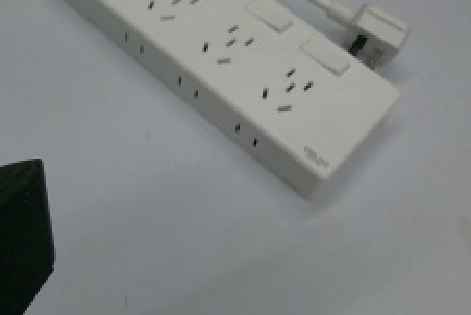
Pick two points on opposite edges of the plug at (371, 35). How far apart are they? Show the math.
Physical size ≈ 3.4 cm
Edges: (352, 22), (397, 52)
Size in pixels = sqrt((397 - 352)^2 + (52 - 22)^2) = 54 px
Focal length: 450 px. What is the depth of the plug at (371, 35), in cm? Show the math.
Distance from the camera = focal length * physical size / size in pixels = 450 * 3.4 / 54 = 28.3 cm
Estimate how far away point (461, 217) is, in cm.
25.7
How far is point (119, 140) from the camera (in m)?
0.24
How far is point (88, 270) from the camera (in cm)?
20.7
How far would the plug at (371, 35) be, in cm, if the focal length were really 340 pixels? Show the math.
Distance from the camera = focal length * physical size / size in pixels = 340 * 3.4 / 54 = 21.4 cm
